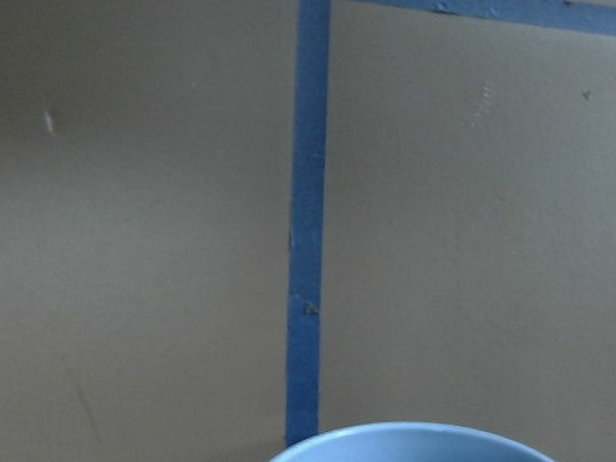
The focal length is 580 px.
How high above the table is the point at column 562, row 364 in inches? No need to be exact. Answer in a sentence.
Its height is 0 inches.
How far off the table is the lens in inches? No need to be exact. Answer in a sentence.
The camera is at 7 inches.
